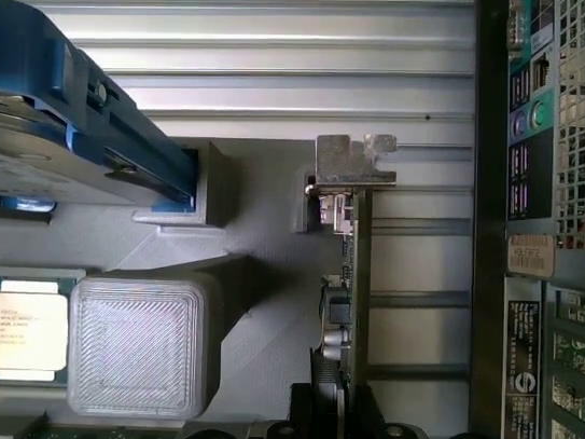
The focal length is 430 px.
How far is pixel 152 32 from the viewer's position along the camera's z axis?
0.23 meters

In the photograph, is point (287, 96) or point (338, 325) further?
point (287, 96)

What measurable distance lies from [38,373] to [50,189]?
9.6cm

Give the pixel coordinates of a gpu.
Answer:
(358, 265)

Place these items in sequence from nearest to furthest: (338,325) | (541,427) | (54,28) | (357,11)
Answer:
(54,28) < (338,325) < (541,427) < (357,11)

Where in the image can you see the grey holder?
(245,305)

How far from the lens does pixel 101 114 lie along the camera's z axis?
0.10m

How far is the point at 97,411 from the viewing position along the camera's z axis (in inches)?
3.08

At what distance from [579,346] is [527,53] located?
0.13m

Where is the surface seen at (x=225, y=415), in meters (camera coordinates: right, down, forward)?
(-0.034, 0.101, 0.214)

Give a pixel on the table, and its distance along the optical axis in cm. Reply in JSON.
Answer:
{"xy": [279, 40], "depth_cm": 22.9}

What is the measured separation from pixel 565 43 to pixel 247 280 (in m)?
0.17

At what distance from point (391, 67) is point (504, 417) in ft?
0.61

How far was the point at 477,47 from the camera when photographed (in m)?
0.21

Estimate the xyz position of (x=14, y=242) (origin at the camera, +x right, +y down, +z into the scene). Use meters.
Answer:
(-0.144, 0.012, 0.220)

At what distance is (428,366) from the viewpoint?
0.713 feet

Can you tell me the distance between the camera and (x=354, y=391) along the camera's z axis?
0.412 ft

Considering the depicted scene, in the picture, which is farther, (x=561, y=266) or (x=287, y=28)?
(x=287, y=28)

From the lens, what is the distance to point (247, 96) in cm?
22.8

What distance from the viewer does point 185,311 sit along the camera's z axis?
0.08 m
